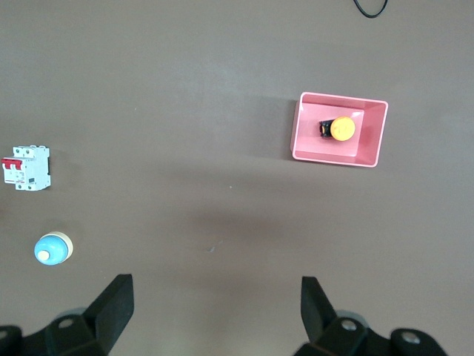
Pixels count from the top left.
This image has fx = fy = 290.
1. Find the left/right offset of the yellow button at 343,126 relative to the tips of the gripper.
18.1 centimetres right
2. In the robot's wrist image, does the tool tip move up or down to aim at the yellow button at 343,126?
up
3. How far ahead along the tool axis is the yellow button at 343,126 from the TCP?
30.7 centimetres
